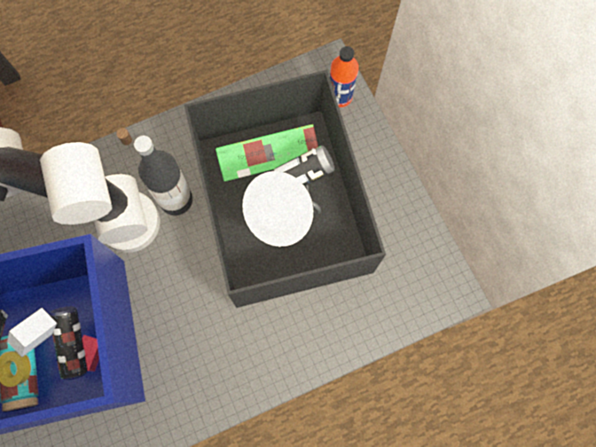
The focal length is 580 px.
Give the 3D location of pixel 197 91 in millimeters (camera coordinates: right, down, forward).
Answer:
(-421, -550, 2396)

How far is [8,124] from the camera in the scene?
2.347 meters

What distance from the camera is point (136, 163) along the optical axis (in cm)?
130.5

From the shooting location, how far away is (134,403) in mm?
1150

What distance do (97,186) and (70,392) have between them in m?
0.465

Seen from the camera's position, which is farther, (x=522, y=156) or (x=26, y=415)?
(x=522, y=156)

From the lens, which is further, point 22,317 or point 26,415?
point 22,317

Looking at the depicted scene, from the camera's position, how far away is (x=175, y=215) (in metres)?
1.265

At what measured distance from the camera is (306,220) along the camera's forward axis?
1142 millimetres

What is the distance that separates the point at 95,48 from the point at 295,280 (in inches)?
72.16

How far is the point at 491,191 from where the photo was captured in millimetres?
1370

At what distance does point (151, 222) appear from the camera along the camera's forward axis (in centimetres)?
122.9

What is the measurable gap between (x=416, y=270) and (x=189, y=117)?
570mm

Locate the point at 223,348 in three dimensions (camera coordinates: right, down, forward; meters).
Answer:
(-0.153, 0.259, 1.190)

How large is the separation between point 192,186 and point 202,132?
12.3 centimetres

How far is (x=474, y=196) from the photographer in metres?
1.470

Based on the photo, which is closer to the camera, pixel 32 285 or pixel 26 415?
pixel 26 415

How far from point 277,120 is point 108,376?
0.673 meters

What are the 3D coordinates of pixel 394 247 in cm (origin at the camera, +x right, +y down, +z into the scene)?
(20.5, 5.0, 125.6)

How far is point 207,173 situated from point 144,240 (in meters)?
0.210

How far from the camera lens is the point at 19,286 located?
1.193 meters
